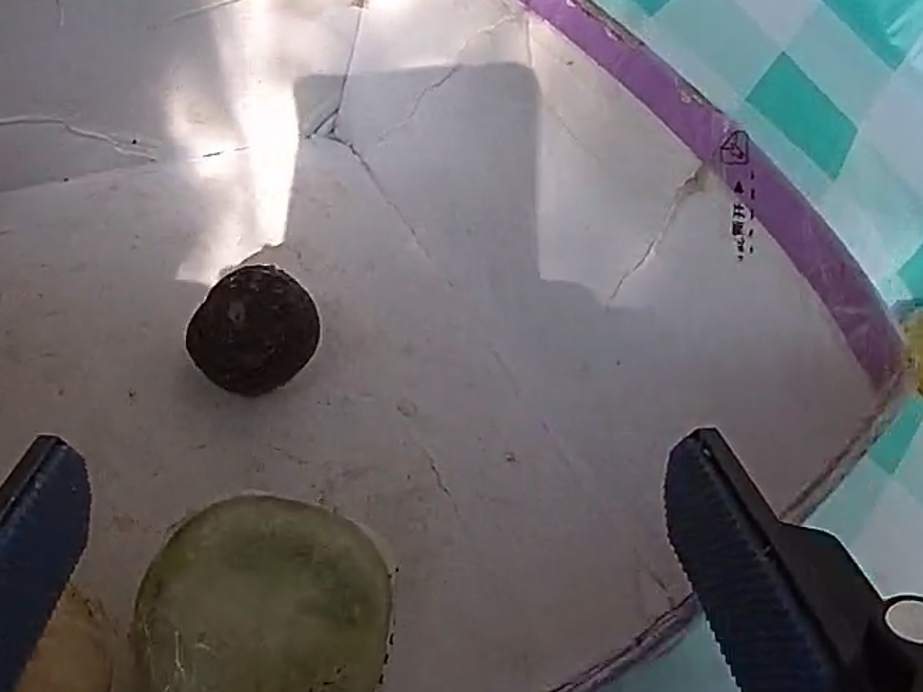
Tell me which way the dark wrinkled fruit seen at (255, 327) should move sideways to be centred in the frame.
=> right
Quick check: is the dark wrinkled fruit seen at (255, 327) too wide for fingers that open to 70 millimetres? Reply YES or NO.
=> NO
